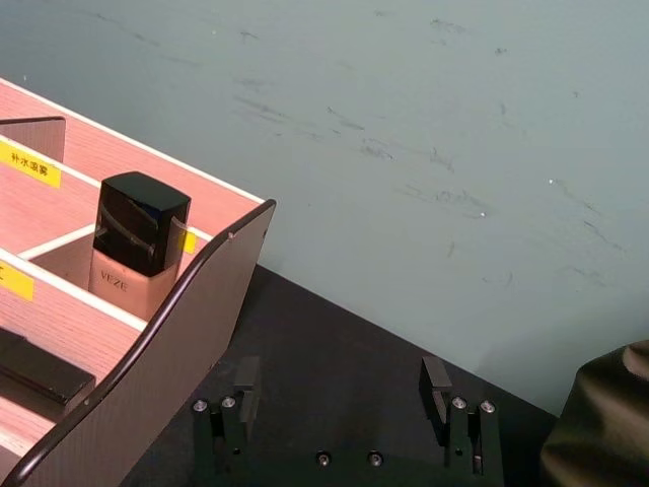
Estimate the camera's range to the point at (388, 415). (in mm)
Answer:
324
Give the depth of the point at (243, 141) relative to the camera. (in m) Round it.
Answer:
0.42
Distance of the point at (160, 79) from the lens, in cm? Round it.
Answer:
43
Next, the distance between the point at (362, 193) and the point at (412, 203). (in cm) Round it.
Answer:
5
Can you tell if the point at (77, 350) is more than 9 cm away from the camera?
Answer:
yes
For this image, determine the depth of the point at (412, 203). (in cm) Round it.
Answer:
39
